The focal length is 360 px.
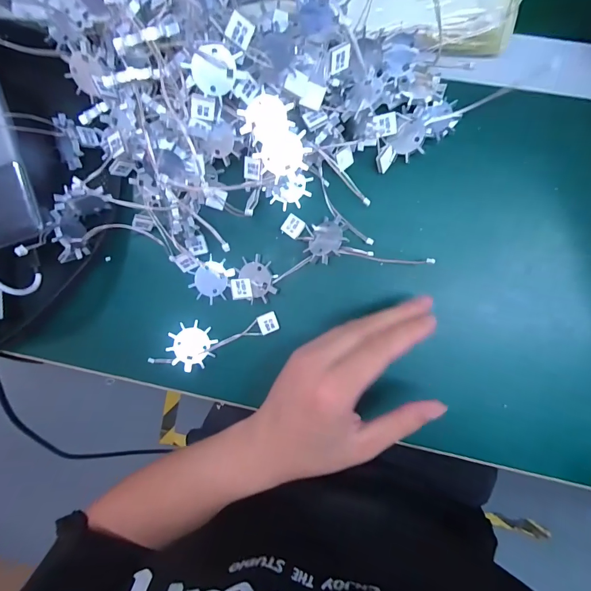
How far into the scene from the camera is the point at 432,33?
0.852ft

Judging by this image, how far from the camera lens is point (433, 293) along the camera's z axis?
30.0cm

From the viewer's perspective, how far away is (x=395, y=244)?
11.70 inches

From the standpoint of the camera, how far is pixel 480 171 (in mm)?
285

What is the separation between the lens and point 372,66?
0.264 meters

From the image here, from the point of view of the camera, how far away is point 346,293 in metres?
0.313

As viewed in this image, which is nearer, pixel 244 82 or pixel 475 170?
pixel 244 82

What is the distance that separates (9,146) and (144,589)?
341 mm

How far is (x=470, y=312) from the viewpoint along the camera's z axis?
0.964 ft

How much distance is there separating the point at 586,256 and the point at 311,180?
22.2cm

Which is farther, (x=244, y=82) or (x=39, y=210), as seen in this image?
(x=39, y=210)

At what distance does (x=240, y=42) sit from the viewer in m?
0.224

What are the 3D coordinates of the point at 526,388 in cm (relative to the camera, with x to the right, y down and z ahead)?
(18.8, 7.6, 29.4)

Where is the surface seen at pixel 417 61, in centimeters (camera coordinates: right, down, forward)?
(9.0, -17.2, 26.5)

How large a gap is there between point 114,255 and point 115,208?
0.042 metres

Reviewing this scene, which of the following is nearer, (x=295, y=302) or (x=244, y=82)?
(x=244, y=82)

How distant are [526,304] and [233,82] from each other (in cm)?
27.6

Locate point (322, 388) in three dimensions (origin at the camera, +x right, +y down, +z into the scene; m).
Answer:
(0.017, 0.059, 0.230)

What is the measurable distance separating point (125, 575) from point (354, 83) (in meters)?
0.399

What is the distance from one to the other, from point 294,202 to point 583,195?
0.734 ft

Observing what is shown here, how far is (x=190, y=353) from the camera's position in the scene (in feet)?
1.001
